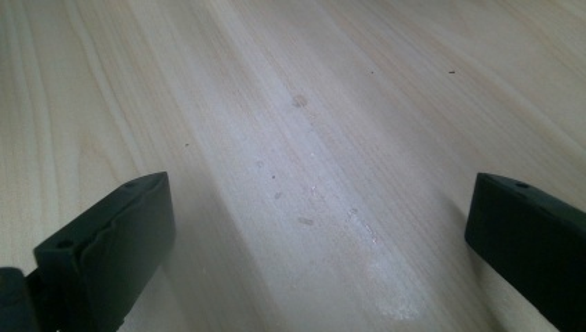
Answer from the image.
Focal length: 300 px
Prompt: From this vantage point, how far off is the spot at (115,126)?
Response: 11.5 cm.

Prompt: which is deeper the spot at (581,159) or the spot at (328,25)
Response: The spot at (328,25).

Prompt: Looking at this photo, is the spot at (433,309) or the spot at (60,151) farther from where the picture was taken?
Response: The spot at (60,151).

Prompt: Distance of the spot at (78,165) from the lens?
Response: 10.8 cm.

Prompt: Please compute the straight-line distance between the spot at (433,309) and the spot at (78,165).
Response: 12.7 cm.

Prompt: If I'm looking through this camera, how far away is the spot at (400,150)?
Response: 11.0 cm.

Prompt: How far apart are the spot at (115,126) and the spot at (581,159) in real space, point to point?
Response: 17.3 cm.

